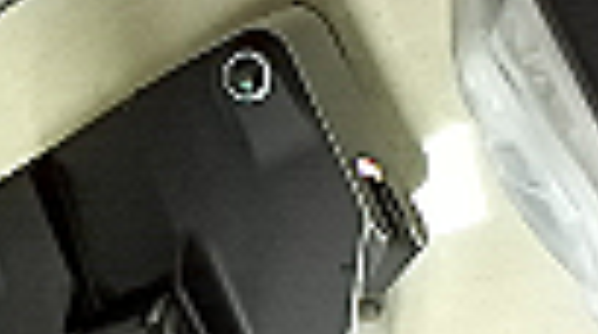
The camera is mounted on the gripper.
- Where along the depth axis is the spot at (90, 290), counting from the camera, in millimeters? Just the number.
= 714
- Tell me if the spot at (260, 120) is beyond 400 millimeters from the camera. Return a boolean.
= True
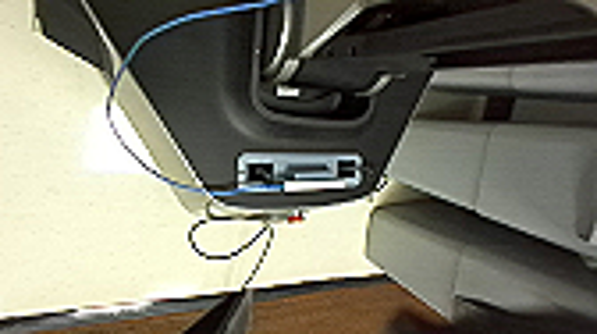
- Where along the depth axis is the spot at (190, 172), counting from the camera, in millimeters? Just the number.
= 413
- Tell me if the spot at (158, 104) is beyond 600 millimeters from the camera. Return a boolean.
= False
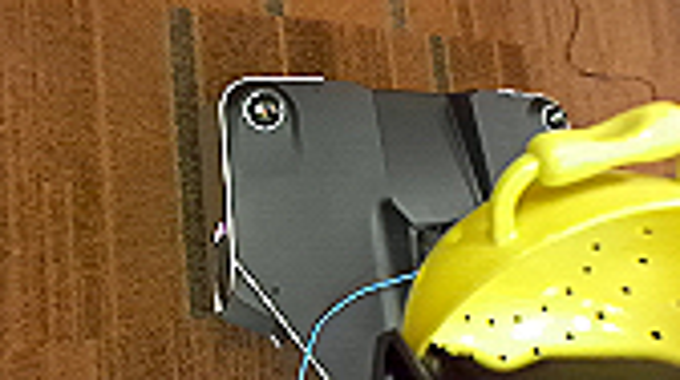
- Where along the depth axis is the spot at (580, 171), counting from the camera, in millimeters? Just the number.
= 113
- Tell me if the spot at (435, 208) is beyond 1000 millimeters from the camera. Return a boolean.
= False
